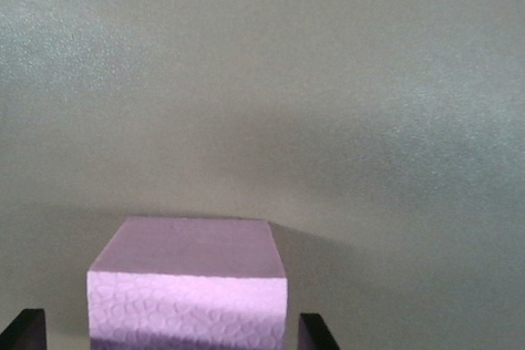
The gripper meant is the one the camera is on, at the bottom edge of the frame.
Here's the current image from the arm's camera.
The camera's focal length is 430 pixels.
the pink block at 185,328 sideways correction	Right 0.006 metres.
